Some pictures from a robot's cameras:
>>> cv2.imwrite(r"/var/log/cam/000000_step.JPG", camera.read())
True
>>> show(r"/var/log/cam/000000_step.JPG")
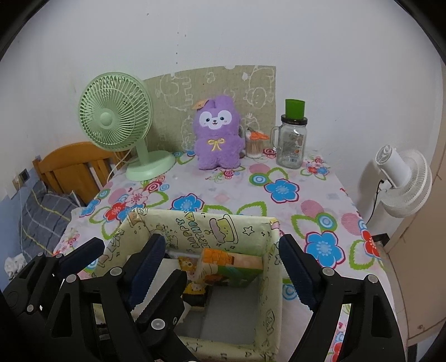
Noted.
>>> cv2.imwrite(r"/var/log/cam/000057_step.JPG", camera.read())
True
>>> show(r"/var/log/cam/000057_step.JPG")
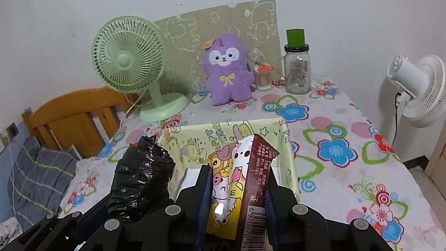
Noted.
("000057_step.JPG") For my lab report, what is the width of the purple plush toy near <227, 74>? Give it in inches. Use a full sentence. The real width of the purple plush toy near <227, 74> is roughly 5 inches.
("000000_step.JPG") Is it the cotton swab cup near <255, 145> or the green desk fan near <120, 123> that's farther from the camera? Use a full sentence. Between the green desk fan near <120, 123> and the cotton swab cup near <255, 145>, the one that lies farther from the camera is the cotton swab cup.
